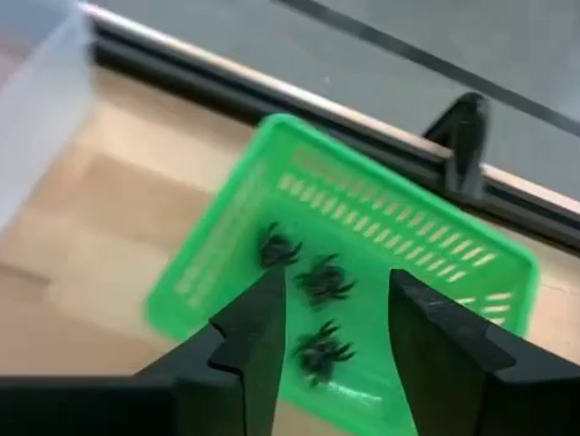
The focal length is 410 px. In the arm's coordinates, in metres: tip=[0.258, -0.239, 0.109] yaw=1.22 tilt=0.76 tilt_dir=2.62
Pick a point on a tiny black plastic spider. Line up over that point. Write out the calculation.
Tiny black plastic spider: pixel (322, 352)
Where the gripper would land: (287, 343)
Offset right in the picture ≈ 0.018 m
Offset up in the picture ≈ -0.004 m
Picture right, in the arm's axes = (cos(yaw), sin(yaw)) = (cos(1.22), sin(1.22)) = (0.344, 0.939)
Picture up, in the arm's axes = (-sin(yaw), cos(yaw)) = (-0.939, 0.344)
Move = offset right × picture right + offset up × picture up = 0.018 × (0.344, 0.939) + (-0.004) × (-0.939, 0.344) = (0.010, 0.016) m
Goal = tip + move = (0.258, -0.239) + (0.010, 0.016) = (0.268, -0.223) m
Length of the move = √(0.010² + 0.016²) = 0.019 m
Lined up already (within 0.02 m)? 0.019 < 0.02, so yes
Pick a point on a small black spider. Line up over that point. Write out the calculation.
Small black spider: pixel (276, 250)
Where the gripper would land: (287, 343)
Offset right in the picture ≈ -0.007 m
Offset up in the picture ≈ 0.049 m
Picture right, in the arm's axes = (cos(yaw), sin(yaw)) = (cos(1.22), sin(1.22)) = (0.344, 0.939)
Picture up, in the arm's axes = (-sin(yaw), cos(yaw)) = (-0.939, 0.344)
Move = offset right × picture right + offset up × picture up = -0.007 × (0.344, 0.939) + 0.049 × (-0.939, 0.344) = (-0.048, 0.010) m
Goal = tip + move = (0.258, -0.239) + (-0.048, 0.010) = (0.210, -0.229) m
Length of the move = √((-0.048)² + 0.010²) = 0.049 m
Lined up already (within 0.02 m)? 0.049 ≥ 0.02, so no
